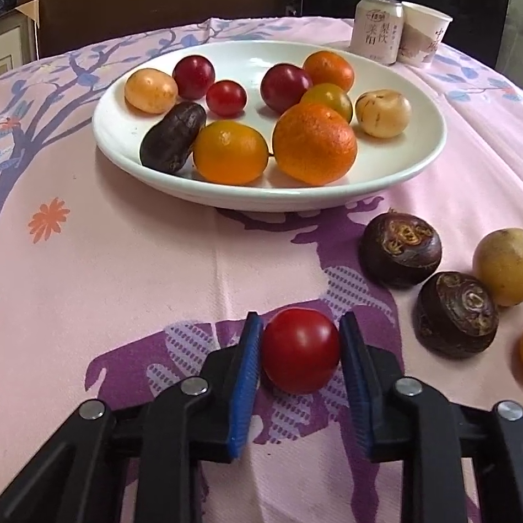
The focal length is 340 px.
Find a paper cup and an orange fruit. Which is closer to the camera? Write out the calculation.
Paper cup: at (425, 24), depth ~ 35.4 cm
Orange fruit: at (312, 141), depth ~ 16.5 cm
Depths: 16.5 < 35.4
Closer: orange fruit
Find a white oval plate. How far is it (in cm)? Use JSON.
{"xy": [386, 163], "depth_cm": 21.3}
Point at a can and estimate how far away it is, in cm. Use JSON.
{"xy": [379, 19], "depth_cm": 34.5}
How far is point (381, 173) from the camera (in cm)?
20.4
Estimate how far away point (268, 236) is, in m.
0.175
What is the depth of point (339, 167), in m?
0.173
